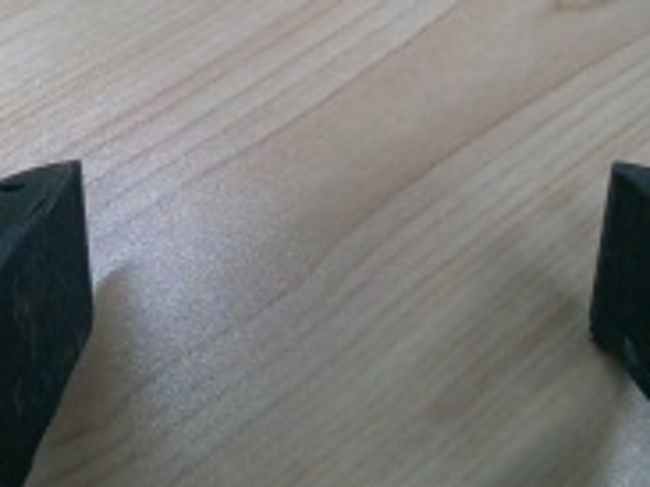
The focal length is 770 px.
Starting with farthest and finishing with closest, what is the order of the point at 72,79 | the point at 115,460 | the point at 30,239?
the point at 72,79
the point at 115,460
the point at 30,239

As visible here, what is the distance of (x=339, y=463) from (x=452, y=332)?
0.023 meters

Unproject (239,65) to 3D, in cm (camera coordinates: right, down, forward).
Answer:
(-1.4, -2.9, 12.3)

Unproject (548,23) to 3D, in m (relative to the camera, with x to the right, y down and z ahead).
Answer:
(0.038, -0.038, 0.131)

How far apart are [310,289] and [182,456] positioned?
0.090ft

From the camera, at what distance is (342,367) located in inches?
4.09

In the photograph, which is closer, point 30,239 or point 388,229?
point 30,239

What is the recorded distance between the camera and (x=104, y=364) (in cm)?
10.2

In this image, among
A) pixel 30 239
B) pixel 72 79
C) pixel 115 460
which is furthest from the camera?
pixel 72 79

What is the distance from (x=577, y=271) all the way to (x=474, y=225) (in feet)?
0.050

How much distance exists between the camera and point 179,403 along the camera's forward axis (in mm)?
101

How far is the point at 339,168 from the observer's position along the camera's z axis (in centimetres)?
11.6

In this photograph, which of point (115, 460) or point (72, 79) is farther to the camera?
point (72, 79)

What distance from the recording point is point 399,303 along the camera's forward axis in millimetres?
108

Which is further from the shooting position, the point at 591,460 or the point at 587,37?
the point at 587,37

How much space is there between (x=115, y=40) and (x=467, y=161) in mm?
60

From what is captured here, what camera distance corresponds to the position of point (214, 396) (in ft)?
0.332

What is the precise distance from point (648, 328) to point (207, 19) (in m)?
0.083

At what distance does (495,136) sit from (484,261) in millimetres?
21

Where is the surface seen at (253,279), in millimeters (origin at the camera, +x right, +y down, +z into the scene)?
(-10, 5, 108)

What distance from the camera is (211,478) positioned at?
0.097 meters

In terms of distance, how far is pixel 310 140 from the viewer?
0.118 metres

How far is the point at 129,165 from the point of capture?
11.4 cm
